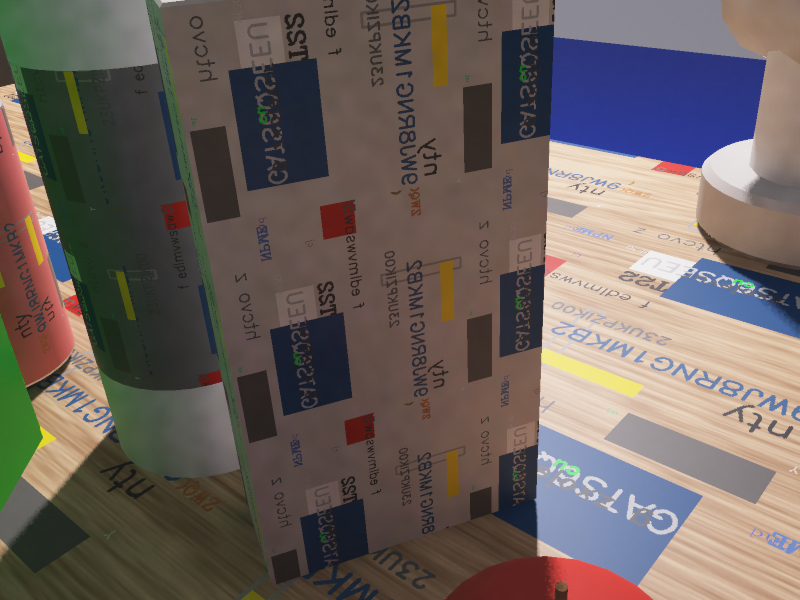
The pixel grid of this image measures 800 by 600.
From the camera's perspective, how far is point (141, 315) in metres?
0.26

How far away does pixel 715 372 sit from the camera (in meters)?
0.34

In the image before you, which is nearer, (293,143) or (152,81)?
(293,143)

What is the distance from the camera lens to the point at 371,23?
0.18m

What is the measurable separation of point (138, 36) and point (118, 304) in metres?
0.09

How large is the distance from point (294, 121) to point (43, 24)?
0.285 feet

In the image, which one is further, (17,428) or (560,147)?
(560,147)

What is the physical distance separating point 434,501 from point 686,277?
0.704ft

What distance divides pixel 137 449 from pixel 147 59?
0.481 ft

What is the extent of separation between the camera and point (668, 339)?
36.0cm

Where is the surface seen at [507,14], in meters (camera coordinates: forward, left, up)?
(0.194, -0.026, 0.069)

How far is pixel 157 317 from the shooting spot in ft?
0.86

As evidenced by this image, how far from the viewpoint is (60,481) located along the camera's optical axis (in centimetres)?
30.0

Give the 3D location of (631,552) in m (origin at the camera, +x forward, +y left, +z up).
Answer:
(0.256, -0.074, -0.080)

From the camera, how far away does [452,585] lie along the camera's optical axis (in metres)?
0.25

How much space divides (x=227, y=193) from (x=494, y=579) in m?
0.11

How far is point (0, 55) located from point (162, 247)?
718 millimetres

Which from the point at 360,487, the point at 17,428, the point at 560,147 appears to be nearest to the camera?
the point at 360,487

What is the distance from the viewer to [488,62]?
19.8 cm

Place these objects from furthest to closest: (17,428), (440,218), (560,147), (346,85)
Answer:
(560,147) → (17,428) → (440,218) → (346,85)

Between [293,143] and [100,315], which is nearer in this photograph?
[293,143]

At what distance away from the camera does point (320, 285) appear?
0.21 metres

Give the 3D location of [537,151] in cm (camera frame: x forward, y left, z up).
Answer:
(21.4, -3.7, 4.0)
